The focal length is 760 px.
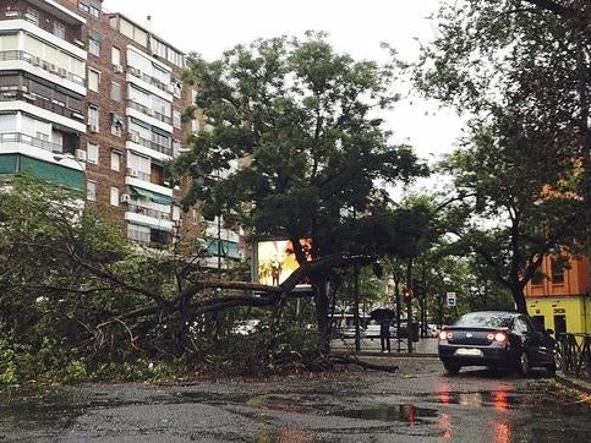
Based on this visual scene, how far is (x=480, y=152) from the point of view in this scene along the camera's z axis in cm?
2208

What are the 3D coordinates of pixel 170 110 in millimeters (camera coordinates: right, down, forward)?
(-10670, -9464, 64348)

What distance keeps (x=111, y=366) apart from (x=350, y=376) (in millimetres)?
5306

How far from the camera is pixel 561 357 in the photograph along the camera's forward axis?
17.3m

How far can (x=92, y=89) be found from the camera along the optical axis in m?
54.0

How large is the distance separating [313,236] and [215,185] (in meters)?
4.24

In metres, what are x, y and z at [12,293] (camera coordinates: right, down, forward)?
(-6.37, 1.61, 16.87)

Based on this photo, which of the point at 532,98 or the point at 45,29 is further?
the point at 45,29

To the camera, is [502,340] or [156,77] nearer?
[502,340]

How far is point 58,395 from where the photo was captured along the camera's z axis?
12719 mm

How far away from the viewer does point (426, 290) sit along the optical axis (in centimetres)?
5781

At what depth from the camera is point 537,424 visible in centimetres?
957

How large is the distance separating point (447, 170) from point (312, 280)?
40.6 feet

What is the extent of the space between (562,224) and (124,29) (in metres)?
49.0

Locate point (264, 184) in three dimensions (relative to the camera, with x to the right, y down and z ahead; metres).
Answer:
(-1.12, -1.37, 27.70)

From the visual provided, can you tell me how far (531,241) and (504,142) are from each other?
23453 mm

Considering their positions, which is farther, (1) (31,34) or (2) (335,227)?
(1) (31,34)

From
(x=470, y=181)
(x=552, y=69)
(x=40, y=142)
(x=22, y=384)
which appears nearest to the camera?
(x=552, y=69)

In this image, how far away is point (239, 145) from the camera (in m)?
28.8

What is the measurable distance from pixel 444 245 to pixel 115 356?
24.6m

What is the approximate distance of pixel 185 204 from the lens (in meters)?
29.3

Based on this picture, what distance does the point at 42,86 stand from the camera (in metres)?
47.5

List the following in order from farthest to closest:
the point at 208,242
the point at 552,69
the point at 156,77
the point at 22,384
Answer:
the point at 156,77, the point at 208,242, the point at 22,384, the point at 552,69
